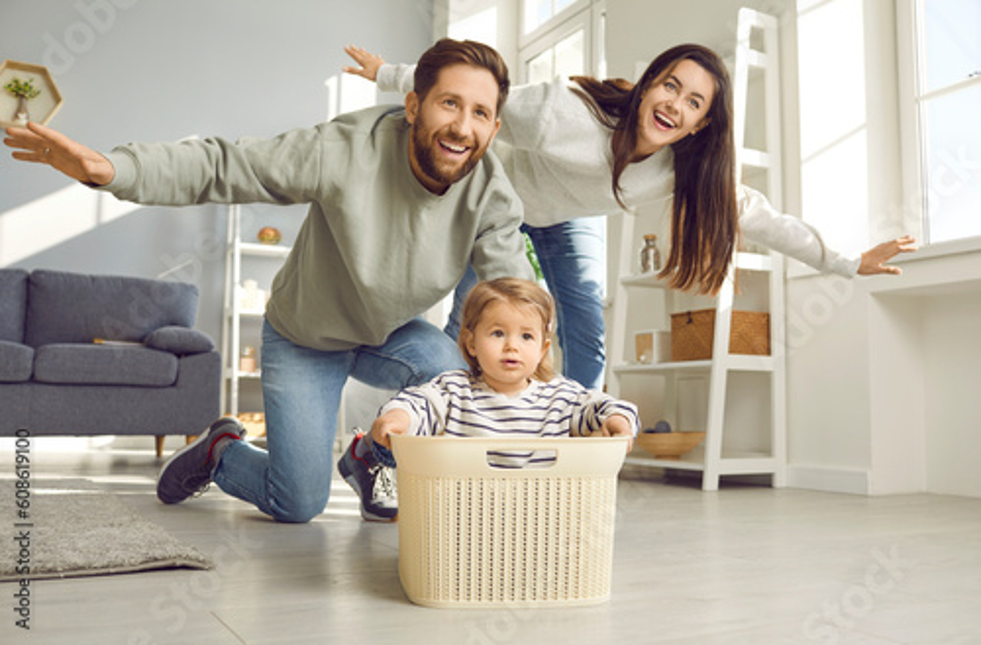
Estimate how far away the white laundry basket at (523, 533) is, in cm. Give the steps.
Edges: (396, 522), (615, 522)
True size ≈ 27.8 cm
Size in pixels = 615 - 396 = 219 px
Focal length ≈ 870 px
Distance = focal length · true size / size in pixels = 870 · 27.8 / 219 = 110.4 cm
